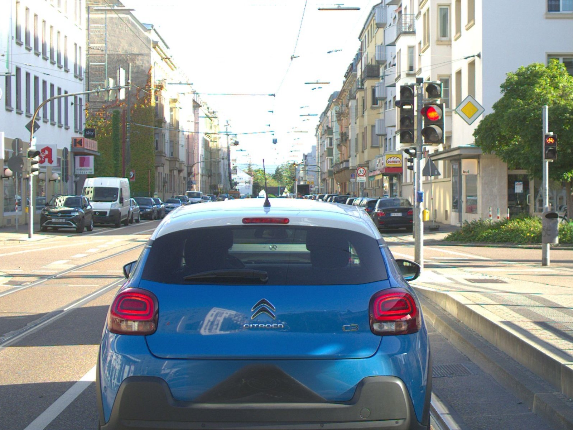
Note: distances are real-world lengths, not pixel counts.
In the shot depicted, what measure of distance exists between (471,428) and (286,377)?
2615mm

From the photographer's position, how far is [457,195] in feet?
193

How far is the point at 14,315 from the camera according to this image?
15.5 m

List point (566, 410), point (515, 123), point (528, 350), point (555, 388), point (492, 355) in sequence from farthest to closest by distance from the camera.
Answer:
point (515, 123) → point (492, 355) → point (528, 350) → point (555, 388) → point (566, 410)

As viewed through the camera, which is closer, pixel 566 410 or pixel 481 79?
pixel 566 410

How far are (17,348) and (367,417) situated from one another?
7.07 m

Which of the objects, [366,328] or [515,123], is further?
[515,123]

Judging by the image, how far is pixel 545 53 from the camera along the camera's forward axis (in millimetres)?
47977

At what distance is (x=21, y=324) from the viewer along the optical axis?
14425mm

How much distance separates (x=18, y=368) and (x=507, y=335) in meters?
4.38

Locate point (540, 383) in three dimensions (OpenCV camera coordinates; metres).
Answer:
(1.91, 1.26, 9.20)

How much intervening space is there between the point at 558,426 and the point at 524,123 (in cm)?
3134

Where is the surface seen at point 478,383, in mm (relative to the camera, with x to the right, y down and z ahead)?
(1548, 1354, 9881)

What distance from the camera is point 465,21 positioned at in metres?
55.5

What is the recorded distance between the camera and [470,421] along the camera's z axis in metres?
8.30

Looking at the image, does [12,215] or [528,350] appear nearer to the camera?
[528,350]

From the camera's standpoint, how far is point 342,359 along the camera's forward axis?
5.84 meters

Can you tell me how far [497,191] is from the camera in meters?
48.1

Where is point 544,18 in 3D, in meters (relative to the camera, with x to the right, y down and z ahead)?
(10.14, -7.64, 47.96)

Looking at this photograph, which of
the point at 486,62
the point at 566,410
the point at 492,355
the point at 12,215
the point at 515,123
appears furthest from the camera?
the point at 12,215

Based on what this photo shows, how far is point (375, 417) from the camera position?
5.80 m

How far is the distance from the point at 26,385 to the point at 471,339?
4.36m

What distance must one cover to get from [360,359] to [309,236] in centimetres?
76
